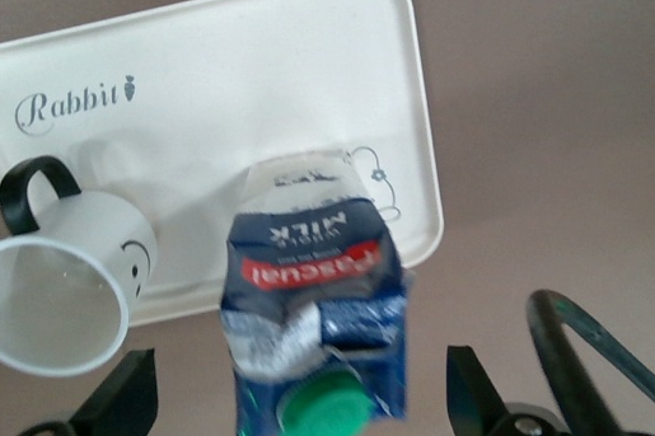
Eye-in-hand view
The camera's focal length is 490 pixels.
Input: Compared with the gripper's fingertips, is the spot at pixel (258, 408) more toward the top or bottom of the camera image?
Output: Bottom.
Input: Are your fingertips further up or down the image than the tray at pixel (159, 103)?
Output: Down.
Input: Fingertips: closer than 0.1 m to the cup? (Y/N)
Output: N.
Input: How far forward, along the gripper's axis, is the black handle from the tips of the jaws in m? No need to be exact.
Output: 0.12
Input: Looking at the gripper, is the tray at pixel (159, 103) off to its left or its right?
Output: left
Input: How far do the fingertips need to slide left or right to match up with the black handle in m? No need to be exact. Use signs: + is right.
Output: -0.17
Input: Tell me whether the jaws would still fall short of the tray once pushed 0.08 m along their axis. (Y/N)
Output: Y.
